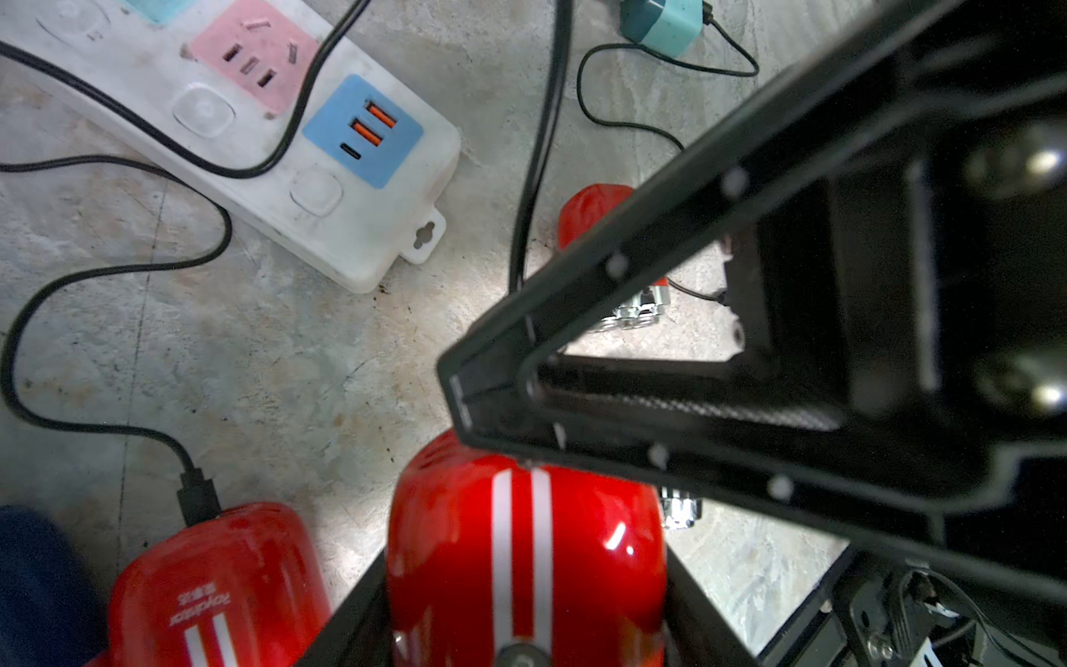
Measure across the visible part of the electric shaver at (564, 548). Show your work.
Real span ≈ 5.2 cm
Edges: (386, 548), (666, 548)
Span in the image = 666 − 386 = 280 px
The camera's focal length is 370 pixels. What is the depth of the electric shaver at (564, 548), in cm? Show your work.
Depth = focal length × real span ÷ span in the image = 370 × 5.2 ÷ 280 = 6.9 cm
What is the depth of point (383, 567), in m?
0.080
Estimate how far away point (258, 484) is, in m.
0.148
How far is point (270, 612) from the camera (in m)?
0.120
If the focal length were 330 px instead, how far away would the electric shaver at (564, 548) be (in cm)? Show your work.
Depth = focal length × real span ÷ span in the image = 330 × 5.2 ÷ 280 = 6.1 cm
